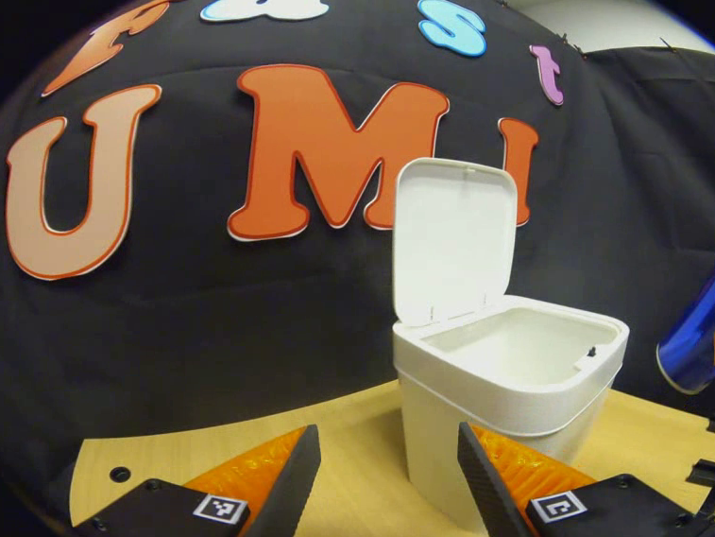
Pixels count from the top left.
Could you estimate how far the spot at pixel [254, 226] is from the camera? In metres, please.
The depth is 0.379 m.
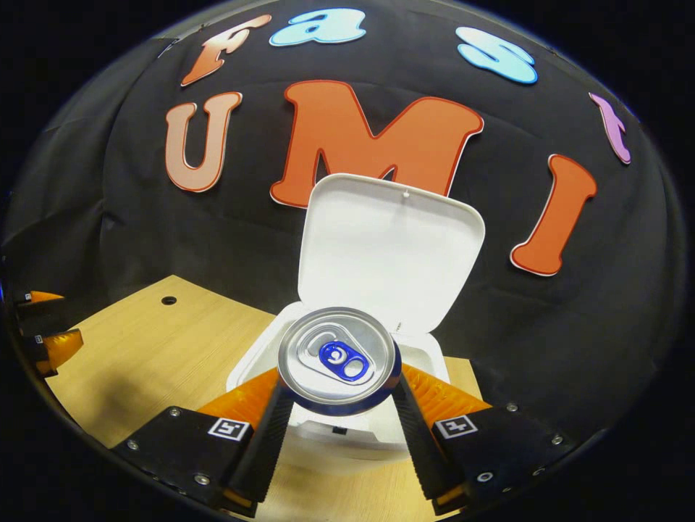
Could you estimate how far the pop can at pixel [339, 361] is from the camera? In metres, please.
The depth is 0.107 m.
